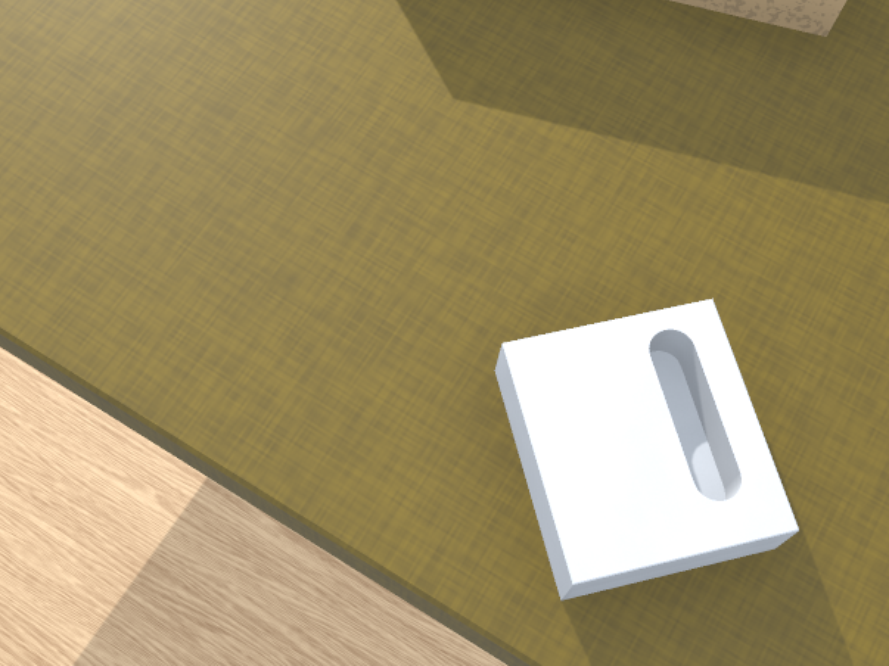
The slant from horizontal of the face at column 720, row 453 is 89°.
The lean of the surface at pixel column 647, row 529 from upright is 90°.
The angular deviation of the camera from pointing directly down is 23°.
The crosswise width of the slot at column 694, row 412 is 2 cm.
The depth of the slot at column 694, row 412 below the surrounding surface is 2 cm.
